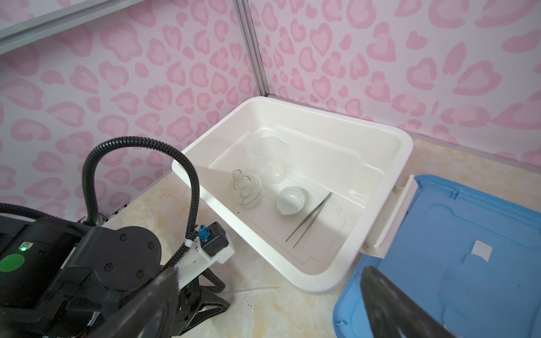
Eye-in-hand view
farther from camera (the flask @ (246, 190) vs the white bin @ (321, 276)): The flask
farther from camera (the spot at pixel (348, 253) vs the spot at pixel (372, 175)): The spot at pixel (372, 175)
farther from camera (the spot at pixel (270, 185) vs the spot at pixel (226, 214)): The spot at pixel (270, 185)
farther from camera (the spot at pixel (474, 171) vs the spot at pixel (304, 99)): The spot at pixel (304, 99)
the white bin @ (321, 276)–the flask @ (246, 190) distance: 0.275 m
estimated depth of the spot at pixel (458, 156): 0.402 m
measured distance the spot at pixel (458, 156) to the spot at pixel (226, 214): 0.491 m
